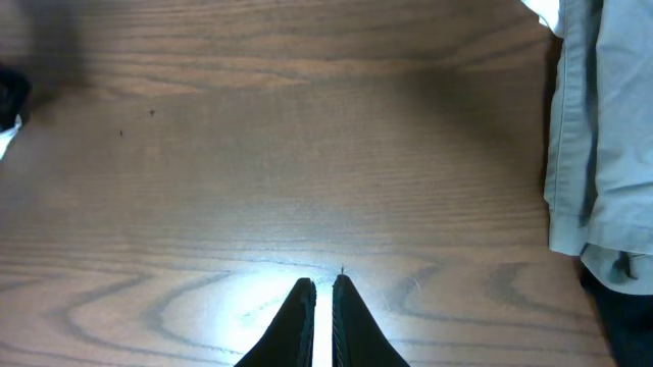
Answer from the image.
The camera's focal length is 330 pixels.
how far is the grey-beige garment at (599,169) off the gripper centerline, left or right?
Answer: For the grey-beige garment at (599,169): 21.2 cm to the right.
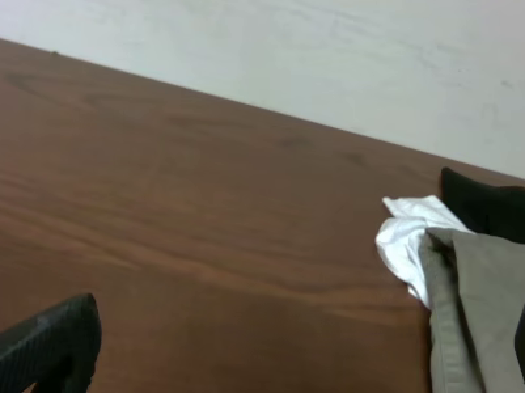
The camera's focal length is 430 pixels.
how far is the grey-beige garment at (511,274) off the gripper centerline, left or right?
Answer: For the grey-beige garment at (511,274): 15.7 cm to the right.
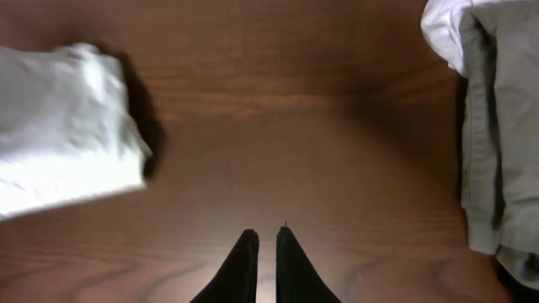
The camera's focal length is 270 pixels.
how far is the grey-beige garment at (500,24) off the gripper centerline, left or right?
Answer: For the grey-beige garment at (500,24): 22.8 cm to the right.
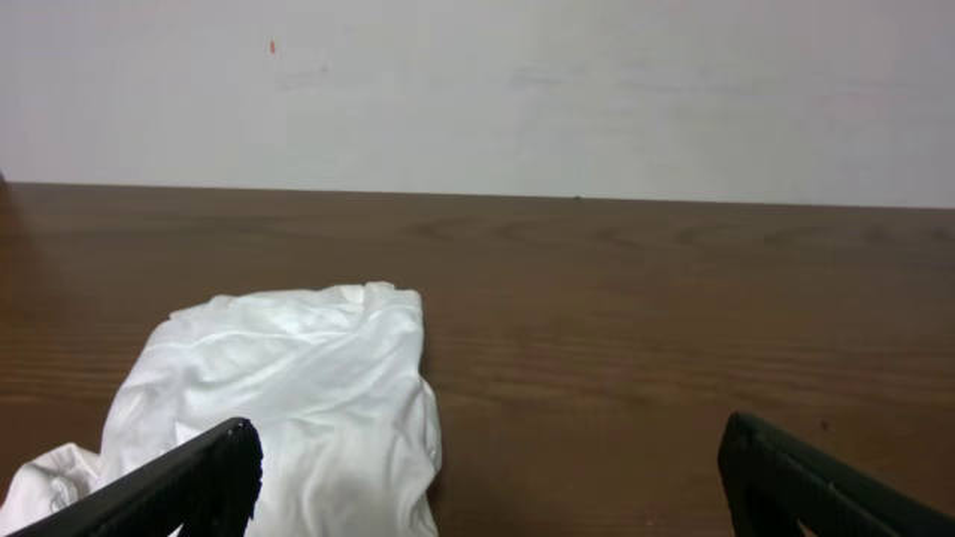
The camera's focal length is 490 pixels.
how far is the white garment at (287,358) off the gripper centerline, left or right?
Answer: For the white garment at (287,358): 11.2 cm to the left.
